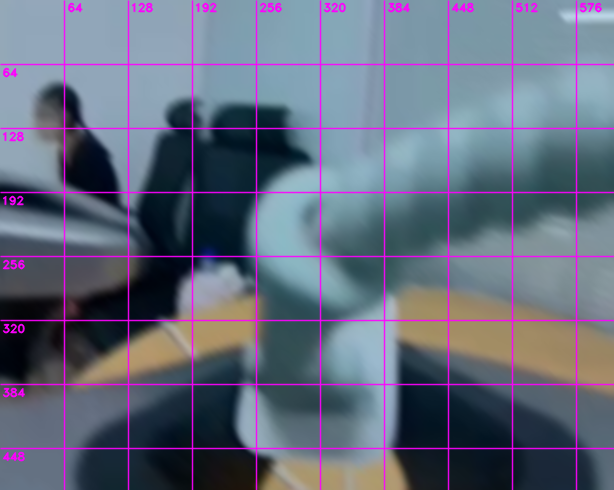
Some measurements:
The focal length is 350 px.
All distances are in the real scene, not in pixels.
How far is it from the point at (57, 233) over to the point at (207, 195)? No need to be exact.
122 cm
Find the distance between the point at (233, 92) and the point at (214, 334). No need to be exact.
123 cm
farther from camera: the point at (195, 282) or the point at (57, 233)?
the point at (195, 282)
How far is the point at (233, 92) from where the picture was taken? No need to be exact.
150 cm
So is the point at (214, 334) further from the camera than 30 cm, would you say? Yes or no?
yes
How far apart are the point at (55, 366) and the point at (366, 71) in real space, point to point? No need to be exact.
172 cm
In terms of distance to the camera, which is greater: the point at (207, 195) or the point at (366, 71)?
the point at (207, 195)
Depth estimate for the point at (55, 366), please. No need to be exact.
140 cm
